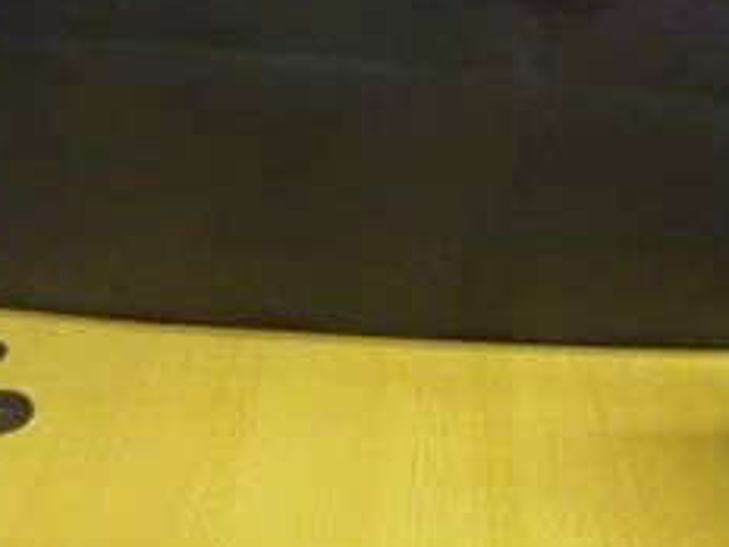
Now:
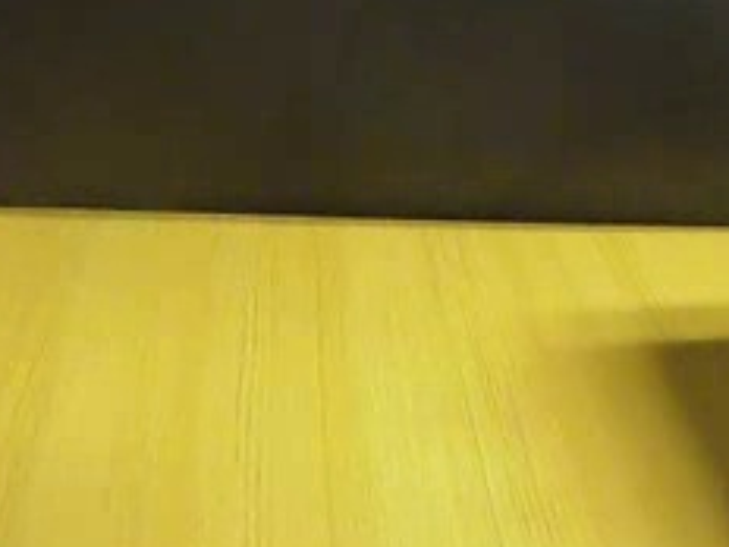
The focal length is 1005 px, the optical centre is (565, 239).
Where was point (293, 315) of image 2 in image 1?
[464, 428]
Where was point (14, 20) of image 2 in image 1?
[206, 148]
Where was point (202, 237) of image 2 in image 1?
[378, 353]
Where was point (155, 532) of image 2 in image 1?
out of view
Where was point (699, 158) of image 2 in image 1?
out of view
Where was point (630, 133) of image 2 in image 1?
out of view
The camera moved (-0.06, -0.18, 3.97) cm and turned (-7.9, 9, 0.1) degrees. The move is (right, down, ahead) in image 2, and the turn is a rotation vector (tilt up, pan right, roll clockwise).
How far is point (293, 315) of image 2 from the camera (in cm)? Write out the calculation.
Match in image 1: (464, 428)
Lens distortion: too large to triangulate
Depth by eye ≈ 56.1 cm
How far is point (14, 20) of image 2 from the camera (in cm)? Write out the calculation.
Match in image 1: (206, 148)
Lens distortion: too large to triangulate
Depth by eye ≈ 47.1 cm
